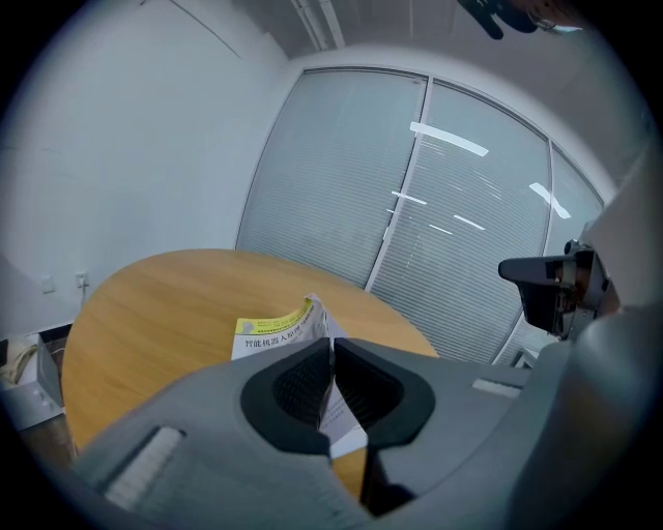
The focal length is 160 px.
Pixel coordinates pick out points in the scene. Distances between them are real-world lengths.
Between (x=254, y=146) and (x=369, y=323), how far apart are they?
1.499 m

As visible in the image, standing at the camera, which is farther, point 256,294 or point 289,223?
point 289,223

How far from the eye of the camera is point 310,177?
97.8 centimetres

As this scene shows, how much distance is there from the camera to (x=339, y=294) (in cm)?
65.4

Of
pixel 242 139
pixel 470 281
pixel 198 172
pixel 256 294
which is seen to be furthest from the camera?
pixel 242 139

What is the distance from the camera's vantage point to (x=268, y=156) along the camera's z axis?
105.7cm

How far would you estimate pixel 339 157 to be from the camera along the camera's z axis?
35.94 inches

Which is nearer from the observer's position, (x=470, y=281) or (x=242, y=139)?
(x=470, y=281)

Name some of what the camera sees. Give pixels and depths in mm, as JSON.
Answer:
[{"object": "book", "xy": [271, 330], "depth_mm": 289}]

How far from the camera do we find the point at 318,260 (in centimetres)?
100.9

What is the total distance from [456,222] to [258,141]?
156.5 centimetres

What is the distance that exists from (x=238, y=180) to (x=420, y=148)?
4.410ft

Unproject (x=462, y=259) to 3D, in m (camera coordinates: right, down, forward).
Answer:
(0.781, -0.023, 0.761)

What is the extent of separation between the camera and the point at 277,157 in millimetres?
1038

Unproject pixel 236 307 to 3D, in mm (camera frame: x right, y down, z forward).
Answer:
(-222, 107, 333)

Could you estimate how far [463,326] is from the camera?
77.9 centimetres

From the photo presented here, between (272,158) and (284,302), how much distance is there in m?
1.154

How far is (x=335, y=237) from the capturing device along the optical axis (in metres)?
0.966
